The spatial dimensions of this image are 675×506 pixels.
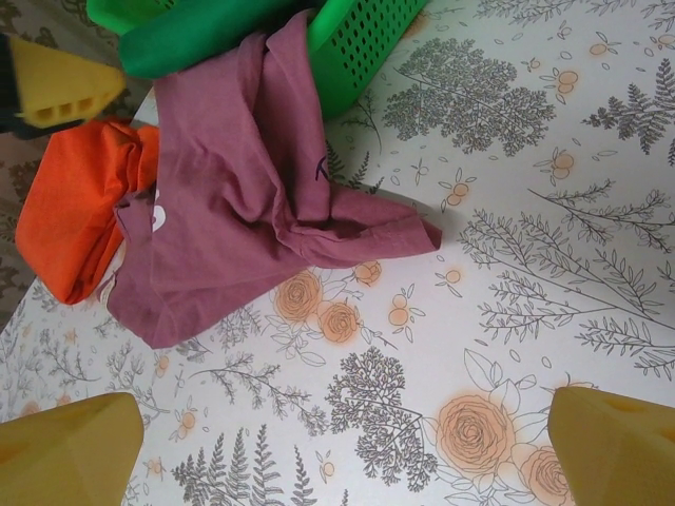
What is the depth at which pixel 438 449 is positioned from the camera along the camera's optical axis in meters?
0.225

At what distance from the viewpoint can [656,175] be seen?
0.715 feet

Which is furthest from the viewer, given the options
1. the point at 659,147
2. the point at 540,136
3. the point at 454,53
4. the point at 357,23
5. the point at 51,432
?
the point at 454,53

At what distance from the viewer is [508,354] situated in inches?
8.81

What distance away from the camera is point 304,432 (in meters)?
0.265

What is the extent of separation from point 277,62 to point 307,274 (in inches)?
5.64

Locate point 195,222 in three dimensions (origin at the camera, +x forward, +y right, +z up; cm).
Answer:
(29.1, -10.3, 2.1)

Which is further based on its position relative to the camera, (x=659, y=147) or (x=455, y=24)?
(x=455, y=24)

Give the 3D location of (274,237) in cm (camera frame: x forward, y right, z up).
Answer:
(28.3, -4.5, 1.0)

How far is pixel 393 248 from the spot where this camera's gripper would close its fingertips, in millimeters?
161

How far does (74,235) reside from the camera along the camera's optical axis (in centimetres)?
40.9

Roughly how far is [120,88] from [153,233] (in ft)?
0.336

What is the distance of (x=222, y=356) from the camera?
317mm

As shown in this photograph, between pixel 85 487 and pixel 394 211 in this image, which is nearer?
pixel 85 487

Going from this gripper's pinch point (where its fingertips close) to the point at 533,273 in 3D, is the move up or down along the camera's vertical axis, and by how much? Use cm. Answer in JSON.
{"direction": "up", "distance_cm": 2.4}

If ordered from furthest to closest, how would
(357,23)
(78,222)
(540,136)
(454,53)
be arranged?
(78,222) > (454,53) > (357,23) > (540,136)

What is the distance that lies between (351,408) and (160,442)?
0.551 ft

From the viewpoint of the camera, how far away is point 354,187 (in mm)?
310

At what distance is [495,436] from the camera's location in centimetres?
21.4

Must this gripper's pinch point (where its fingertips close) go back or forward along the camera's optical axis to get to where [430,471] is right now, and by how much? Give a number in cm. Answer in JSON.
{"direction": "forward", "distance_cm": 13.0}

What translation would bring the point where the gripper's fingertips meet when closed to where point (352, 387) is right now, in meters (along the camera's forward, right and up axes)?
(0.167, 0.006, -0.050)

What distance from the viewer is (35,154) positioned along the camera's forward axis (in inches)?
19.87

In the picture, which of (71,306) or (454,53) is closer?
(454,53)

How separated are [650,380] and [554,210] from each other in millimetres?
98

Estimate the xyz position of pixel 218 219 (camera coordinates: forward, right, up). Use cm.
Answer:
(28.0, -8.3, 2.2)

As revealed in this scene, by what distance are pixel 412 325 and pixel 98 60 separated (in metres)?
0.523

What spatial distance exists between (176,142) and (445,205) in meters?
0.206
